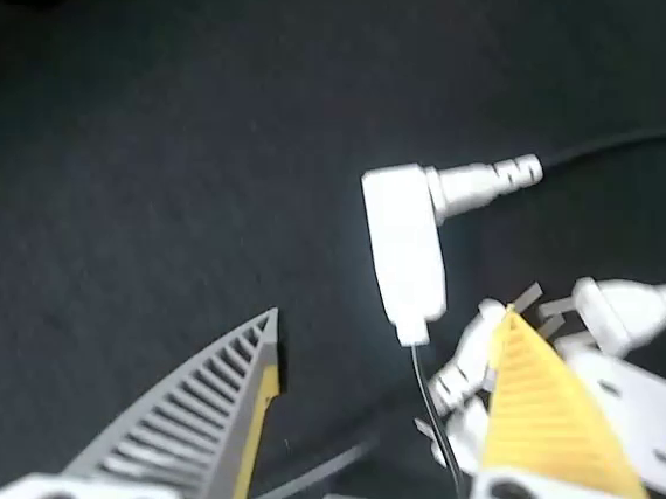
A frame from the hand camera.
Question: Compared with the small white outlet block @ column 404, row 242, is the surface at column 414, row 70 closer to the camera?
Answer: no

